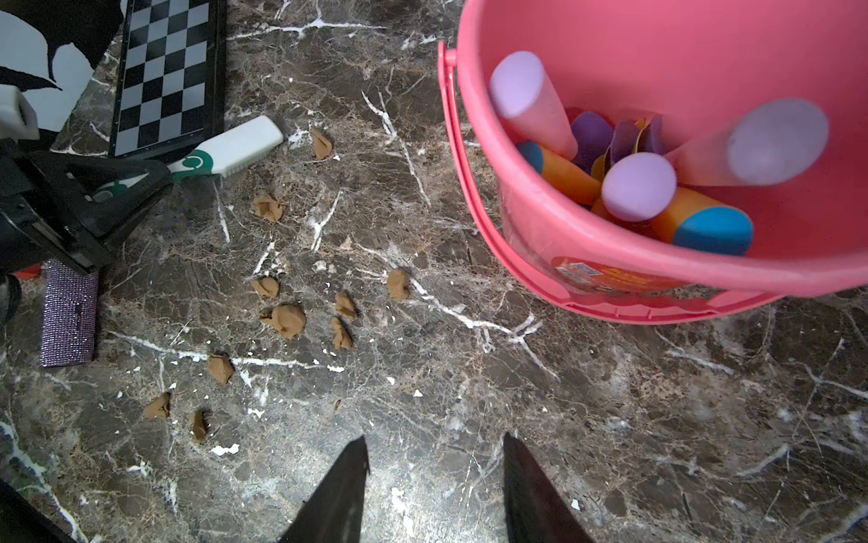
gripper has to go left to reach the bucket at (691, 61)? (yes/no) no
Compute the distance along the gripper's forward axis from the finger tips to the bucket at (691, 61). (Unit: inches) 7.4
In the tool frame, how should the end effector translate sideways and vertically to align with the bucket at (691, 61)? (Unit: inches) right 7.0 and up 4.7
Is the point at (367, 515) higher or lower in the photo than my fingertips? lower
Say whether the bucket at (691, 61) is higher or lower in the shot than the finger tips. higher
